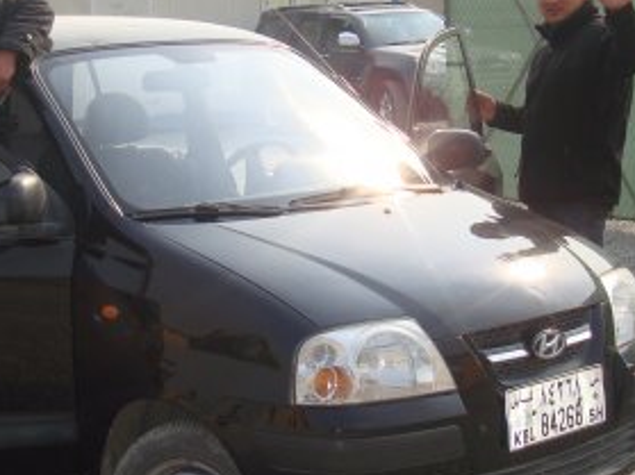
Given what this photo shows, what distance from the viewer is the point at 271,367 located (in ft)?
13.0

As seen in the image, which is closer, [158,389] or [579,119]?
[158,389]

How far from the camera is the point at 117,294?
4.32m

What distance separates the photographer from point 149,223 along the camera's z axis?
4.42 metres

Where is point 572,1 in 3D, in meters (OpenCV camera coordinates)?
(0.98, -0.91, 6.00)

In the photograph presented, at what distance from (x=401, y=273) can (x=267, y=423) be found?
1.96 feet

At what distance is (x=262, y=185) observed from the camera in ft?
15.9

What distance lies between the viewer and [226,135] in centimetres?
498

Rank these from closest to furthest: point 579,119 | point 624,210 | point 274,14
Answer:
point 579,119
point 624,210
point 274,14

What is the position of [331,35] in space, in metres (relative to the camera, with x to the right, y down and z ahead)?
(0.16, -2.49, 19.07)

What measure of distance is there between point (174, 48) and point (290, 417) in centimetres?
177

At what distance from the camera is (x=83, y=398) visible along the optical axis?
14.5 feet

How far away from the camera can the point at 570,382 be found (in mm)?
4297

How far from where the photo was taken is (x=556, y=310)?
4326 mm

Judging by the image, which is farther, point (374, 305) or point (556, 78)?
point (556, 78)

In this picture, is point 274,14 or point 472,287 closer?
point 472,287

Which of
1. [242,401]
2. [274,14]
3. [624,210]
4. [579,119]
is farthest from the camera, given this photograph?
[274,14]

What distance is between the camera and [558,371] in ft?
14.0

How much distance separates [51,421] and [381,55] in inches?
548

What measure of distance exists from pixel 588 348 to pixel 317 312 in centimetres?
87

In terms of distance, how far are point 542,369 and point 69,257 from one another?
54.8 inches

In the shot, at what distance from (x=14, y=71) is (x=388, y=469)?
1.83 meters

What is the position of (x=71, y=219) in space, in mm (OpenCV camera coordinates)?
(-725, -54, 4512)
